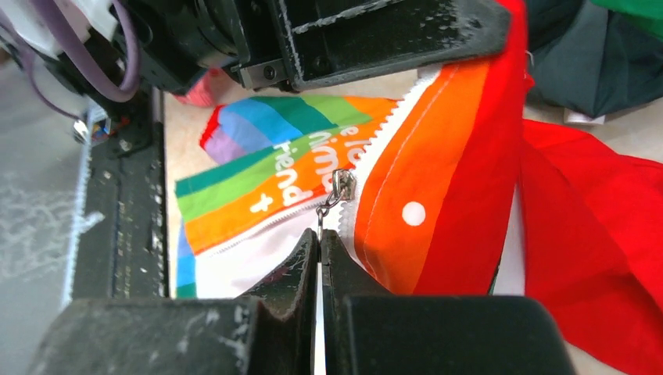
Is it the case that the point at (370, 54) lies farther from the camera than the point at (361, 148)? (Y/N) N
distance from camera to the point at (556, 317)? 27.2 centimetres
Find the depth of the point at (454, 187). 12.2 centimetres
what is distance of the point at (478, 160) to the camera 11.8 centimetres
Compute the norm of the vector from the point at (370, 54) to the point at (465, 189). 6.3 centimetres
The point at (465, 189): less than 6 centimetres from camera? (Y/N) N
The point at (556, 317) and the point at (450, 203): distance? 22.6 centimetres
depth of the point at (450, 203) 12.4 centimetres
